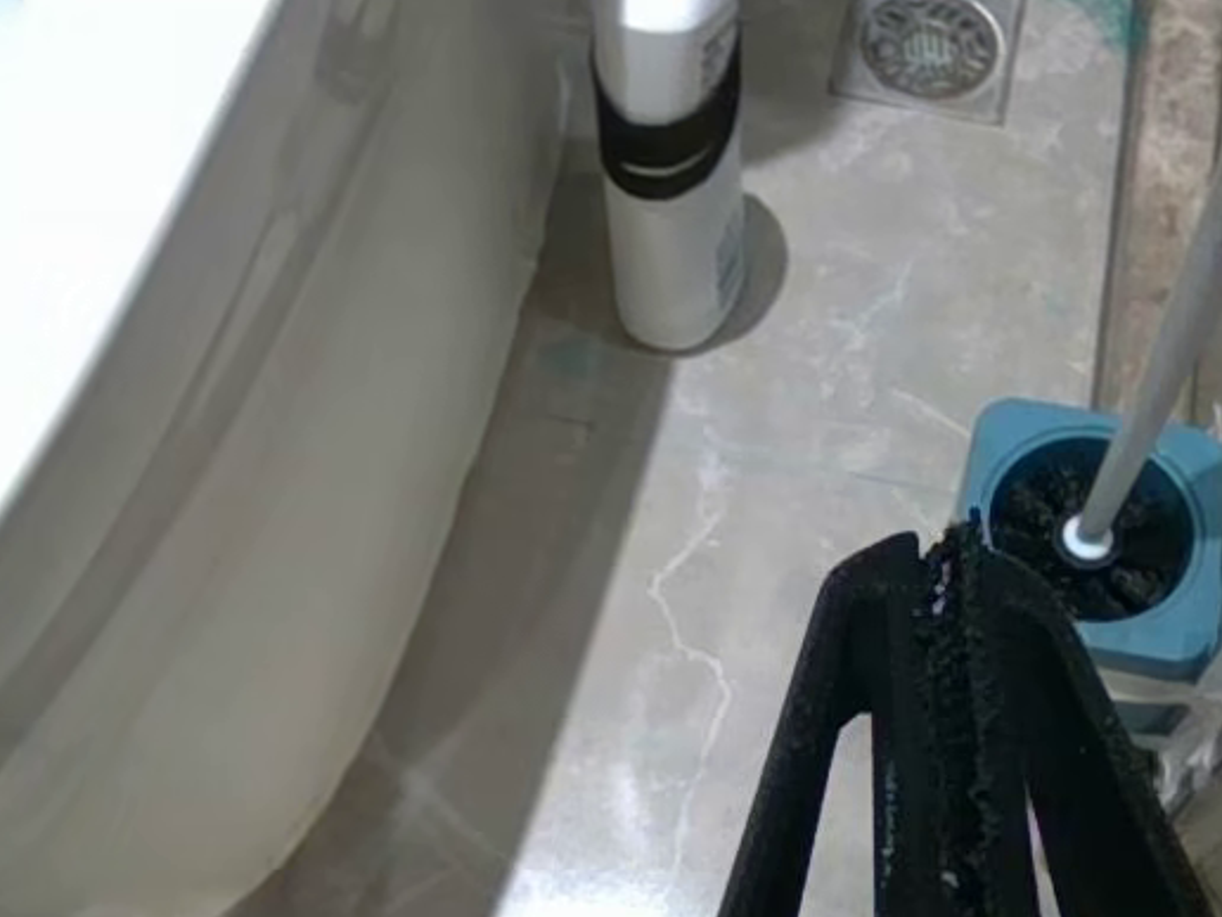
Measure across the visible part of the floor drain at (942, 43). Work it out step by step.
Physical span ~ 9.7 cm
Opposite edges: (848, 26), (1009, 56)
Span in pixels = sqrt((1009 - 848)**2 + (56 - 26)**2) = 164 px
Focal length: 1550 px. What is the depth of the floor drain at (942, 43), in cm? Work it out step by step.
Distance = focal length * physical span / span in pixels = 1550 * 9.7 / 164 = 91.7 cm
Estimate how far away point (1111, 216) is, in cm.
85.3
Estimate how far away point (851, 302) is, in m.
0.825
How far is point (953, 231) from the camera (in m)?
0.848
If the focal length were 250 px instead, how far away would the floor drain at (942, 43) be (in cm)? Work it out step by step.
Distance = focal length * physical span / span in pixels = 250 * 9.7 / 164 = 14.8 cm
